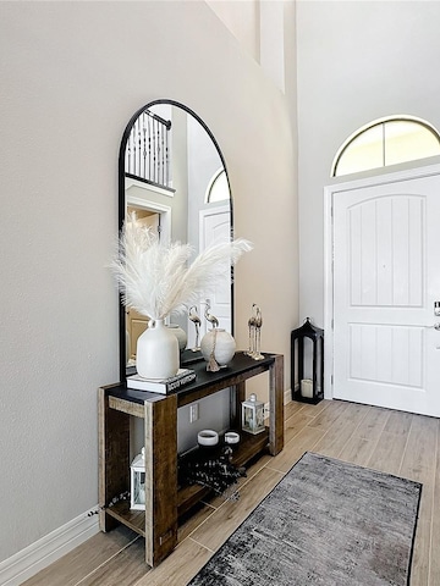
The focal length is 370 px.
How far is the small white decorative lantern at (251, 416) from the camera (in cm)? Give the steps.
Endpoints: (253, 393), (253, 434)
Physical size ≈ 28.2 cm
Size in pixels = 434 − 393 = 41 px
Depth = focal length × physical size / size in pixels = 370 × 28.2 / 41 = 254.5 cm
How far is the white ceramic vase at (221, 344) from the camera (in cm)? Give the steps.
Endpoints: (220, 328), (220, 366)
Physical size ≈ 23.6 cm
Size in pixels = 366 − 328 = 38 px
Depth = focal length × physical size / size in pixels = 370 × 23.6 / 38 = 229.8 cm
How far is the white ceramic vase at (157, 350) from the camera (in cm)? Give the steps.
Endpoints: (157, 319), (157, 380)
Physical size ≈ 28.4 cm
Size in pixels = 380 − 319 = 61 px
Depth = focal length × physical size / size in pixels = 370 × 28.4 / 61 = 172.3 cm
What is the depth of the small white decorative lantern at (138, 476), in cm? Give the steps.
Endpoints: (142, 449), (142, 511)
Physical size ≈ 28.8 cm
Size in pixels = 511 − 449 = 62 px
Depth = focal length × physical size / size in pixels = 370 × 28.8 / 62 = 171.9 cm
